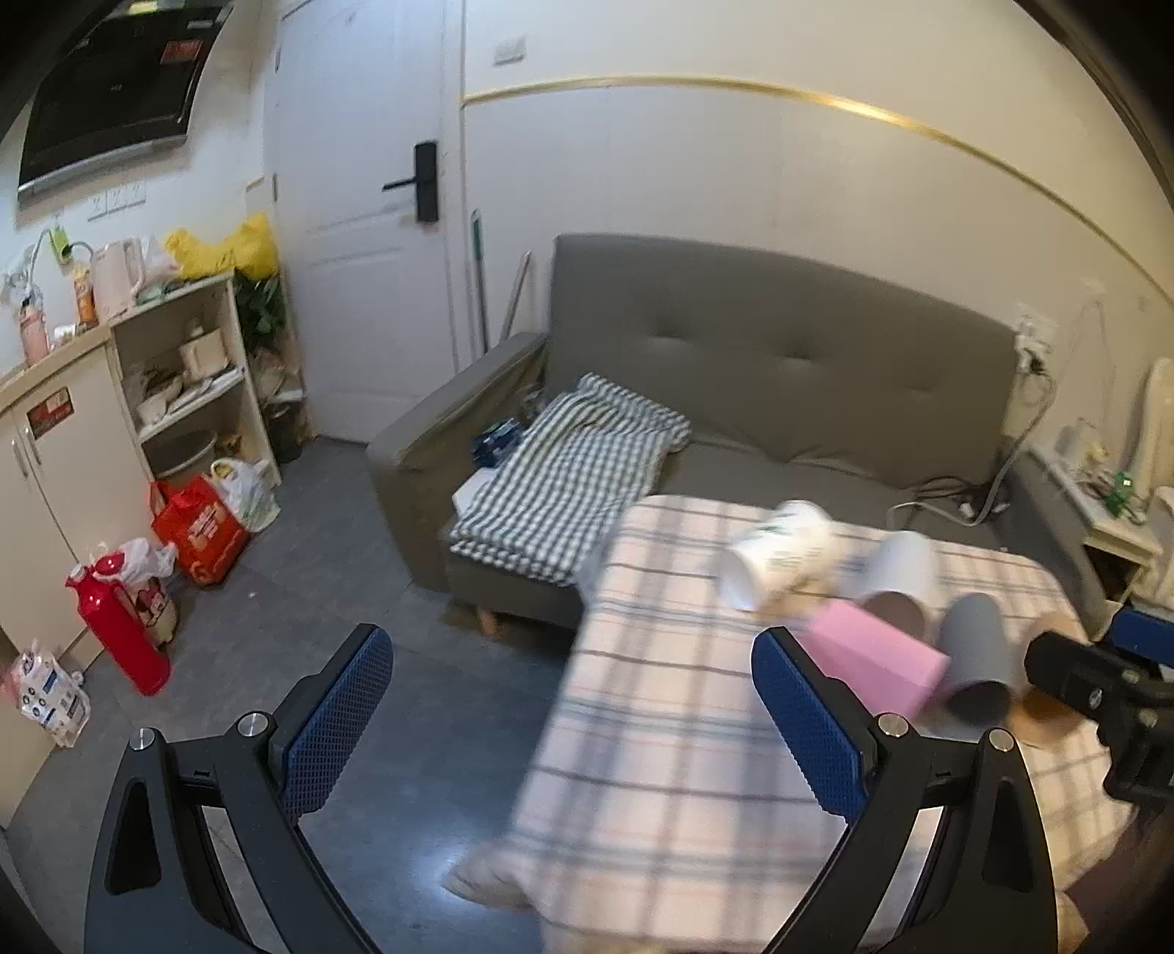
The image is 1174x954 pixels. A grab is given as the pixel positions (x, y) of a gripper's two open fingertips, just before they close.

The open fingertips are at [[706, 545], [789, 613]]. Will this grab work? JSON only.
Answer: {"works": true}

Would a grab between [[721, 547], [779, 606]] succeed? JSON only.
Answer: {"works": true}

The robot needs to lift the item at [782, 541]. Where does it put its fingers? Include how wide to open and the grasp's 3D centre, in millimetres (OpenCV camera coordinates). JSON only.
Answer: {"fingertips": [[739, 533], [802, 598]], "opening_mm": 82, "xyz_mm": [153, 47, 323]}

